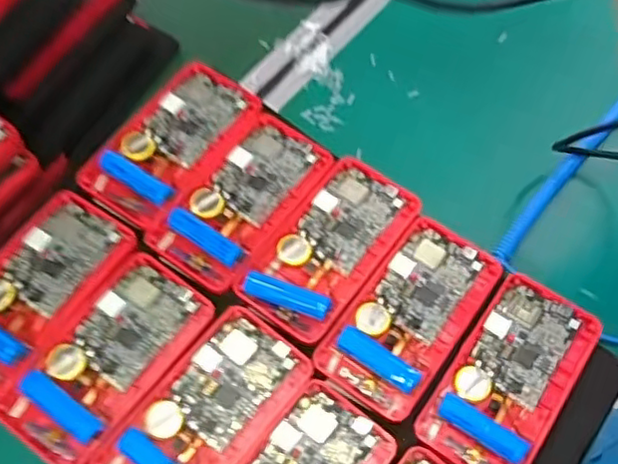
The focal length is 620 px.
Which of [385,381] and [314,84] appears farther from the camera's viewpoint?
[314,84]

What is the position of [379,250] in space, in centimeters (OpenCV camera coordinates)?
(4.4, 1.2, 38.3)

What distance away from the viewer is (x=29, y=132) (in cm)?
44.0

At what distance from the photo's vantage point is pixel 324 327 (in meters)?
0.357

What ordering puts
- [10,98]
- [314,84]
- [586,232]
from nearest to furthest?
[10,98] < [314,84] < [586,232]

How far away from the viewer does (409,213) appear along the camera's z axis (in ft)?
1.298

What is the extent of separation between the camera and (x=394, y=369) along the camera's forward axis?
346 mm

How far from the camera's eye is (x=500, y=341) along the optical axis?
0.356 meters

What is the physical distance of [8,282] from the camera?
1.216ft

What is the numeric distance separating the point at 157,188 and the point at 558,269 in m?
0.365

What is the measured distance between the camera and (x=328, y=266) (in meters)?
0.378

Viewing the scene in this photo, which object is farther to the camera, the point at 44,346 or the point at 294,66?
the point at 294,66

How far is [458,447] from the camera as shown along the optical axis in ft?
1.069

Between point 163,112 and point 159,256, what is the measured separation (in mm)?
108

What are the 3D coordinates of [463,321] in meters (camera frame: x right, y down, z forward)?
(0.092, 0.053, 0.361)

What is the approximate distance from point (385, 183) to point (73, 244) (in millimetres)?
198

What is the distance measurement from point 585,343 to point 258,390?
0.194 m

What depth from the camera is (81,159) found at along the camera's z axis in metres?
0.471

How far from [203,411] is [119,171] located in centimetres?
16.3

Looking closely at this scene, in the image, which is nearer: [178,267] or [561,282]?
[178,267]

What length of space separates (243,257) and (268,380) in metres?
0.078

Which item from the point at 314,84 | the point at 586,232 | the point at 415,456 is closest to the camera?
the point at 415,456

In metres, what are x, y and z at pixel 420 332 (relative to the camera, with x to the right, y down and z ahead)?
(0.065, 0.059, 0.358)
